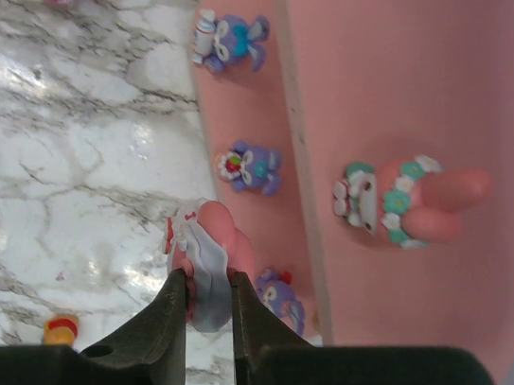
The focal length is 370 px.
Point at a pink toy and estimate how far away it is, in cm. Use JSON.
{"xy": [409, 202], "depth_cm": 16.1}
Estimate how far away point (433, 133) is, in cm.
21.5
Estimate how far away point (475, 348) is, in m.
0.279
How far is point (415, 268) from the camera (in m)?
0.240
